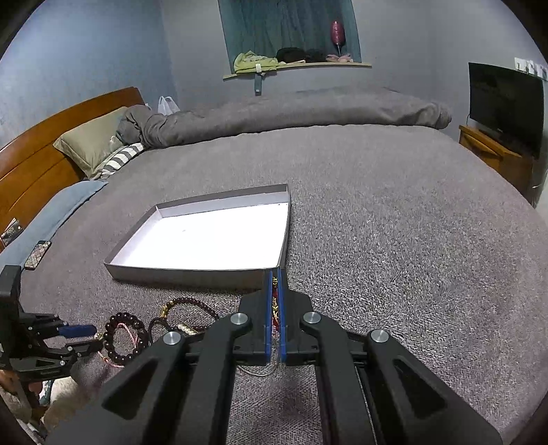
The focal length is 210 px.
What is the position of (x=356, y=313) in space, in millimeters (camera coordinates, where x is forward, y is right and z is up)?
(190, 83, -91)

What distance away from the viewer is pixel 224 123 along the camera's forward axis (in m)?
0.864

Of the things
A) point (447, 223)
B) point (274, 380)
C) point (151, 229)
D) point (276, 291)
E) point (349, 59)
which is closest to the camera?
point (276, 291)

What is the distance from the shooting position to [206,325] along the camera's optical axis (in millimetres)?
207

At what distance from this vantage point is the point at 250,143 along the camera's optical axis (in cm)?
72.9

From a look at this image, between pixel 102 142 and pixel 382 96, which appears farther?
pixel 102 142

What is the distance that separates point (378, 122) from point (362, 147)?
31.6cm

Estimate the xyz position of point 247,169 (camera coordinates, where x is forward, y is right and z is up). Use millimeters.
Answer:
(535, -67, 136)

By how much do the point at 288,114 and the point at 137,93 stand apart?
159.3 cm

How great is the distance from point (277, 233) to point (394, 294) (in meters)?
0.178

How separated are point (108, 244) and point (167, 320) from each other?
308 mm

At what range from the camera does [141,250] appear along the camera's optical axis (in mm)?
332

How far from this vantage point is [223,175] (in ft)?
1.758

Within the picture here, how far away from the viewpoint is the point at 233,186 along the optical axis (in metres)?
0.471

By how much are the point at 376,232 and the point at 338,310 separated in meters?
0.124

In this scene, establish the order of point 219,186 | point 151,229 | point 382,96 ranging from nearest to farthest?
point 151,229 < point 219,186 < point 382,96

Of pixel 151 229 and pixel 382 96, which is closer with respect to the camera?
pixel 151 229

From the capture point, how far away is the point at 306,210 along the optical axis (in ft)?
1.136

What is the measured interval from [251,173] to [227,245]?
0.843ft

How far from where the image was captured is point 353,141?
588 millimetres

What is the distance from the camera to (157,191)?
54.9 cm

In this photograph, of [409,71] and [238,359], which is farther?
[409,71]

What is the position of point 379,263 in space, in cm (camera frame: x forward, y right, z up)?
(22.3, 12.2, -4.7)
